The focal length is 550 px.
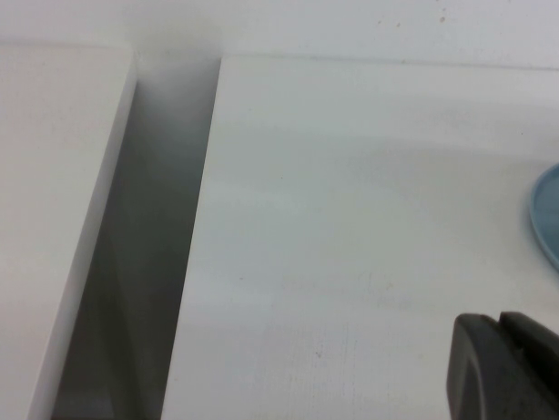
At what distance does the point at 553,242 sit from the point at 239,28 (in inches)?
13.56

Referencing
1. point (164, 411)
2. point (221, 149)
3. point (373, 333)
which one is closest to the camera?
point (164, 411)

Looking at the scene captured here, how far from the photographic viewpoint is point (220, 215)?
0.376 m

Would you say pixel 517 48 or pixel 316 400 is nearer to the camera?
pixel 316 400

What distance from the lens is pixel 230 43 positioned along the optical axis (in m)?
0.551

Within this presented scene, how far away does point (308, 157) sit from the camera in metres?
0.432

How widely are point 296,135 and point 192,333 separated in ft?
0.690

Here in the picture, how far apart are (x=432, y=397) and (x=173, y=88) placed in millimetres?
423

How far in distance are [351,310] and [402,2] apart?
338 mm

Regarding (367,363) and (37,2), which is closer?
(367,363)

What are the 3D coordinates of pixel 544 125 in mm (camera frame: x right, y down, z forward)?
(232, -74, 485)

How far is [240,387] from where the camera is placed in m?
0.278

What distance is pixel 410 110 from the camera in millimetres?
494

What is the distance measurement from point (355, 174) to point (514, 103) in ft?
0.649

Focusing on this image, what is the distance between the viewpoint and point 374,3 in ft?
1.728

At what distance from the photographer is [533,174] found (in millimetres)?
428

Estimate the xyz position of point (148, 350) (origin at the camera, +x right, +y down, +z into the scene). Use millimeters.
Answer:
(-207, 222, 871)

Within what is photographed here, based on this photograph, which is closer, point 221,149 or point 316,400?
point 316,400

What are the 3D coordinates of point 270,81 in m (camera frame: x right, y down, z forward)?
(-0.008, -0.122, 0.524)

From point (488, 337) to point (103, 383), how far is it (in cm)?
78.1

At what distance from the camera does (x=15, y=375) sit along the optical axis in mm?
282

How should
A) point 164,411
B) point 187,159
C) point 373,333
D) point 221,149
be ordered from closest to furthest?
point 164,411 → point 373,333 → point 221,149 → point 187,159

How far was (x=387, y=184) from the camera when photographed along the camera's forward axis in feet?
1.347
